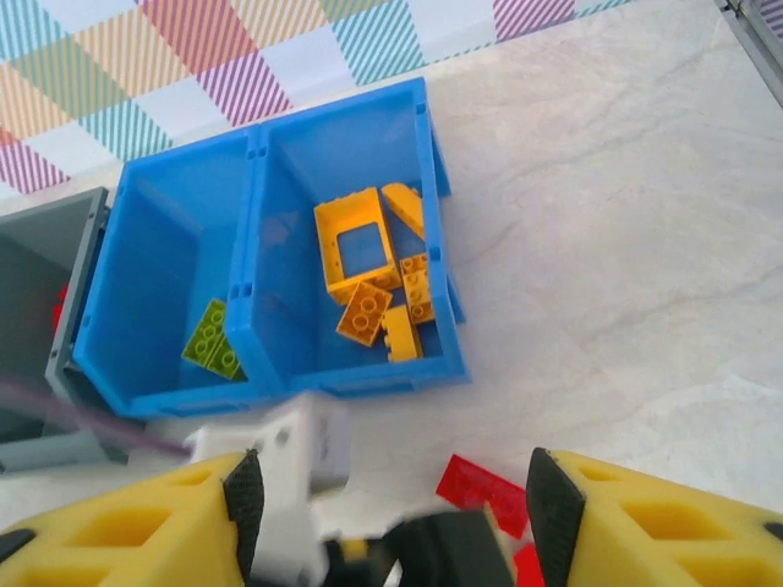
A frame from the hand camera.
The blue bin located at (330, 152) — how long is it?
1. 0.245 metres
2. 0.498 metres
1

